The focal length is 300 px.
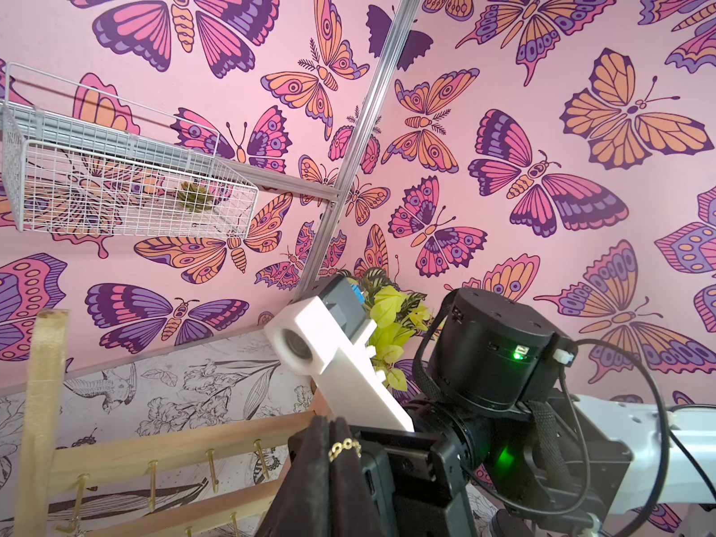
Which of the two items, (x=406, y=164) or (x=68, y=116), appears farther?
(x=406, y=164)

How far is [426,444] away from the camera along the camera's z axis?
15.4 centimetres

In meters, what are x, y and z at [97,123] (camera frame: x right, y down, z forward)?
(-0.383, -0.199, 0.403)

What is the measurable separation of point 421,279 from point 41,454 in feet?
2.302

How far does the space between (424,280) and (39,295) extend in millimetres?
745

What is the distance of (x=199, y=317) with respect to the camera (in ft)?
2.282

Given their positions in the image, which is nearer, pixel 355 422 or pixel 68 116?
pixel 355 422

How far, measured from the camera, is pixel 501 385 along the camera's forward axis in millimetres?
198

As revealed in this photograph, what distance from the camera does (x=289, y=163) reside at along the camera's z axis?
70.3cm

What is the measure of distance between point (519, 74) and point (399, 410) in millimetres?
715

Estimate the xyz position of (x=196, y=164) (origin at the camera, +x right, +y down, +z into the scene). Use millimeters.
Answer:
(-281, -169, 496)

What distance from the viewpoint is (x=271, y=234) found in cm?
76.8

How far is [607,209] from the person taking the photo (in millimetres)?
582

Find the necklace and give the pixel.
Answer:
[344, 445]

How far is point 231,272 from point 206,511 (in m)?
0.526

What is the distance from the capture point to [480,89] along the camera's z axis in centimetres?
67.9

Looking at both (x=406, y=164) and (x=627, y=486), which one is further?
(x=406, y=164)

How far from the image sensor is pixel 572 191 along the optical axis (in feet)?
1.994
